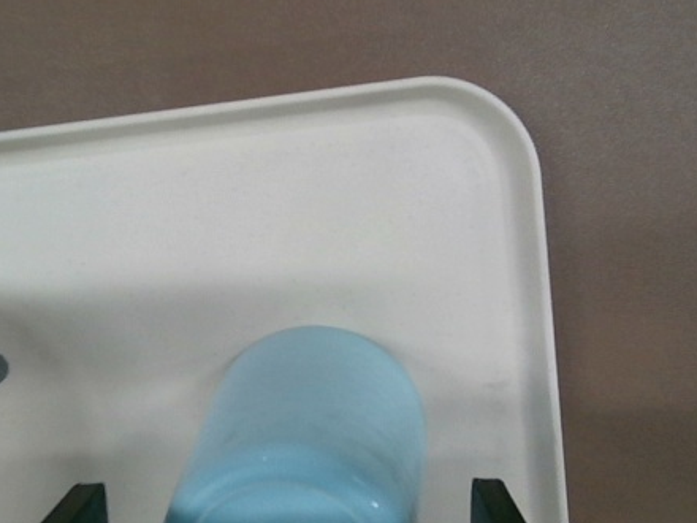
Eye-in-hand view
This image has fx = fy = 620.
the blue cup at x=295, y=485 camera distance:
12.5 cm
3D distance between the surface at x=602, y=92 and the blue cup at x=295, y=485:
15.7 cm
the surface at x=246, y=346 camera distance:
21.0 cm
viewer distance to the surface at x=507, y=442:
21.1 cm
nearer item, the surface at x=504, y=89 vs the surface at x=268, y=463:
the surface at x=268, y=463
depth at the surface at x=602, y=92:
20.1 cm
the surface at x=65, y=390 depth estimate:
21.2 cm
